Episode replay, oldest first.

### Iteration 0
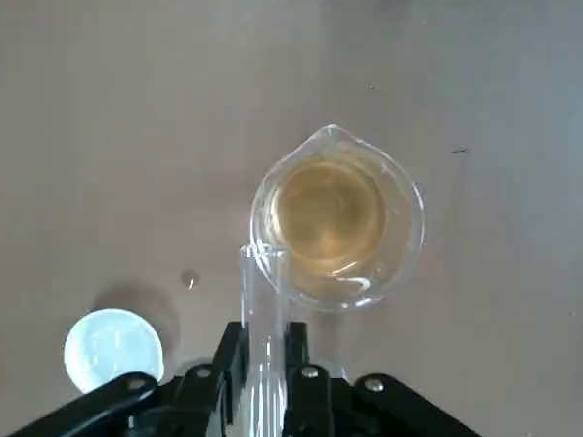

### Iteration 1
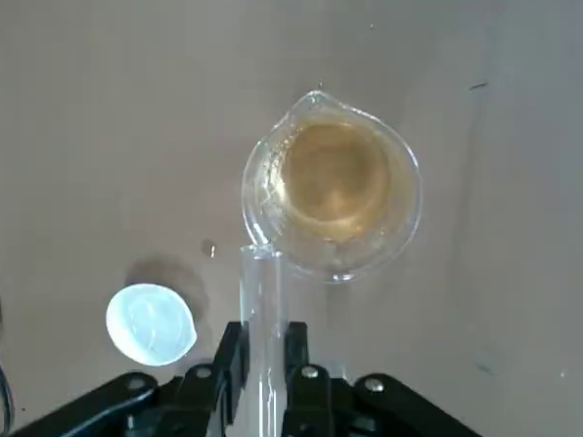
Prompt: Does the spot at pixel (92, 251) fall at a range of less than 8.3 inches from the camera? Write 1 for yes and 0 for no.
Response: 0

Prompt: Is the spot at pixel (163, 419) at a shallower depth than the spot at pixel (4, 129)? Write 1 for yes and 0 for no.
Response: 1

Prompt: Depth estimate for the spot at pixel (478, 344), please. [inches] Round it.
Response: 11 inches

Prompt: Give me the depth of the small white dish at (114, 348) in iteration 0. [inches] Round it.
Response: 10 inches

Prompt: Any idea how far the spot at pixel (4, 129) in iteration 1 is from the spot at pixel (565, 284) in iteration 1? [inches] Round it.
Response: 16 inches

